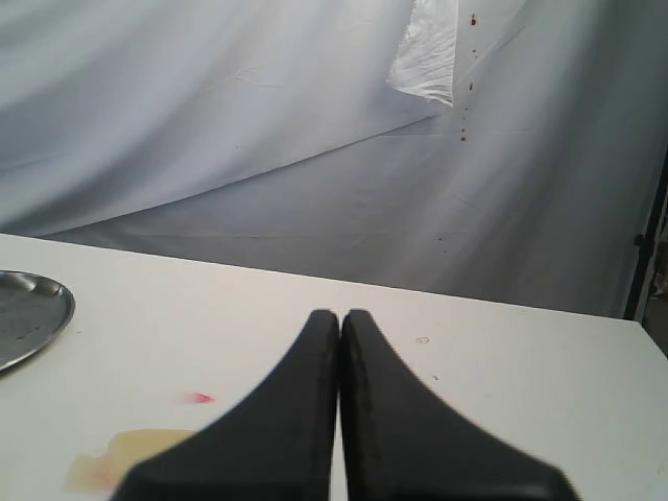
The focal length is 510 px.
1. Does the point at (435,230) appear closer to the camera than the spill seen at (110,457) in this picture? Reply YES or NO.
NO.
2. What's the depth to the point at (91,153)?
Its depth is about 109.9 cm.
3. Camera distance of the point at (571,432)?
Estimated at 43.4 cm.
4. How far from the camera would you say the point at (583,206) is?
Its depth is about 96.6 cm.
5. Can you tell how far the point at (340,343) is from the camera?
That's 10.2 cm.
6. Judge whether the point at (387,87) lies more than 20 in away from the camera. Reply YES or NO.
YES.
